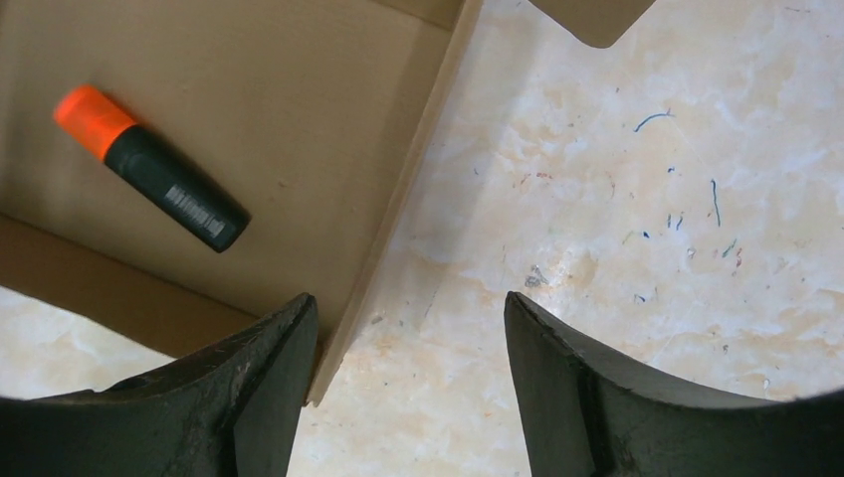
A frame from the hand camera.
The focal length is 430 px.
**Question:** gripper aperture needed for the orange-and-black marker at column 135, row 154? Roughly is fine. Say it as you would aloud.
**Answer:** twenty-seven millimetres

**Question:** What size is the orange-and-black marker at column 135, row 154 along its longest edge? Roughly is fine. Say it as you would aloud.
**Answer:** one hundred seven millimetres

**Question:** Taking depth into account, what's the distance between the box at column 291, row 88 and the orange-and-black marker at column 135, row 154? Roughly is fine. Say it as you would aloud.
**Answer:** eighty-three millimetres

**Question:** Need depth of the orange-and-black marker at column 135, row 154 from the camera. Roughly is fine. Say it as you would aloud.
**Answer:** two hundred twelve millimetres

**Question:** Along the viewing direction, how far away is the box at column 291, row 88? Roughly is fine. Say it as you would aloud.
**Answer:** two hundred twenty-two millimetres

